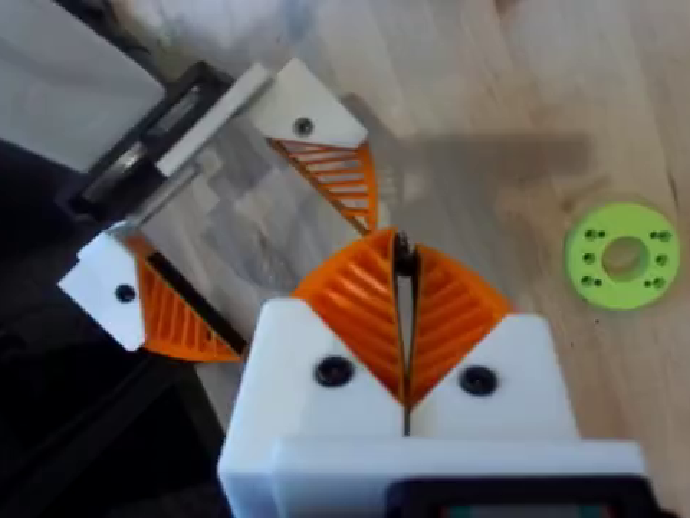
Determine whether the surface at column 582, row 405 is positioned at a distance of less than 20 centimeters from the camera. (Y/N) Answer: N
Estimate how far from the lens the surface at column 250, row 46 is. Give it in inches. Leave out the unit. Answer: 17.0
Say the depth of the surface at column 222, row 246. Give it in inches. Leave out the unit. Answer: 18.5
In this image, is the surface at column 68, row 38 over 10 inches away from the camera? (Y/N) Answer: N
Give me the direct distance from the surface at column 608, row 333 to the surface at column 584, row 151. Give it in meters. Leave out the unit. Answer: 0.157
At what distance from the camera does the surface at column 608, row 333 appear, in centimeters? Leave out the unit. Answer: 43.7
